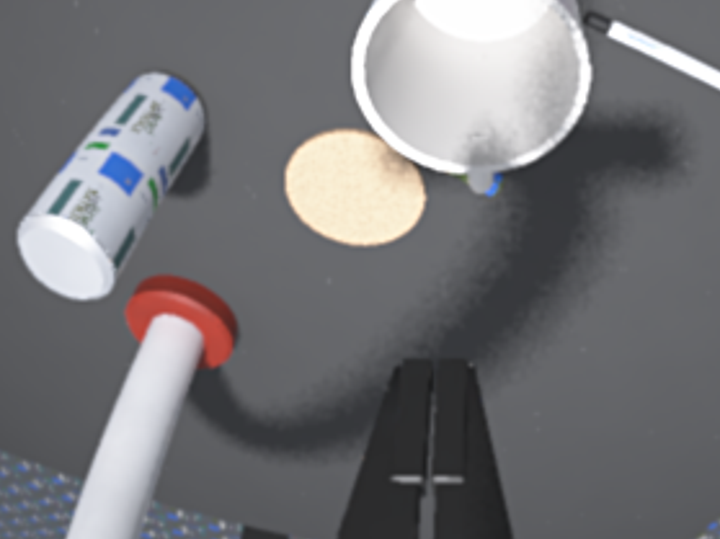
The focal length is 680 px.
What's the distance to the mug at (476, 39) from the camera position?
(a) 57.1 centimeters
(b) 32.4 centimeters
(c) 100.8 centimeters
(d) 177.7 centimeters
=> (b)
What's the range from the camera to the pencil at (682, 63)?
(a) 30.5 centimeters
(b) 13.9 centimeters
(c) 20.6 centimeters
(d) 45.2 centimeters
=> (a)
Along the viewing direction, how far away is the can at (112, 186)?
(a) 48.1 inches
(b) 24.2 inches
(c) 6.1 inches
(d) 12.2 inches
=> (d)
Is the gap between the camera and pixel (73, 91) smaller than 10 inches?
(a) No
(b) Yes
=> (a)
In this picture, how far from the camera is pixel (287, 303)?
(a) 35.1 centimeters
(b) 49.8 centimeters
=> (b)
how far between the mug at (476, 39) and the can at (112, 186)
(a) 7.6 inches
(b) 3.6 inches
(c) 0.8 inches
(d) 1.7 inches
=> (a)
